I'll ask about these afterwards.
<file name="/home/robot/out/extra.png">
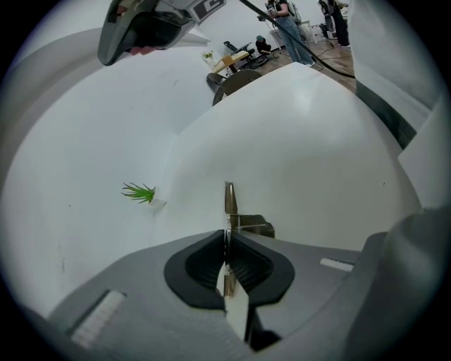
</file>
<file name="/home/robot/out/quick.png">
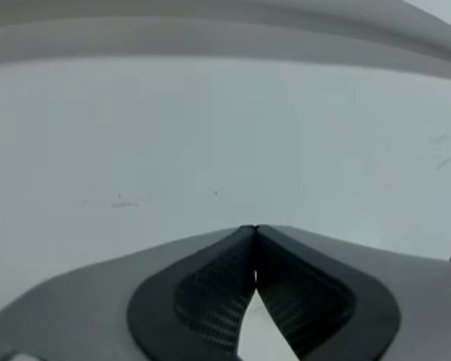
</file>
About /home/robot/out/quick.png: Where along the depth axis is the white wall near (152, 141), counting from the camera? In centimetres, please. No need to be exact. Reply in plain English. 43 centimetres from the camera.
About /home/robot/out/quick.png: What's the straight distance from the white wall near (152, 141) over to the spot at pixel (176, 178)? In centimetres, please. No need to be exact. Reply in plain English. It's about 9 centimetres.
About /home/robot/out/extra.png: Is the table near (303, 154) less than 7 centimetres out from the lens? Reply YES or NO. NO.
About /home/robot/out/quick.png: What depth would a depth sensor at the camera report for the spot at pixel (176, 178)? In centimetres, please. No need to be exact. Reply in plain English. It's about 44 centimetres away.
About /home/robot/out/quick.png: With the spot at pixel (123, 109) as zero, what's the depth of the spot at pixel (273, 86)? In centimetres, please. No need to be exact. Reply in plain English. I'd say 6 centimetres.
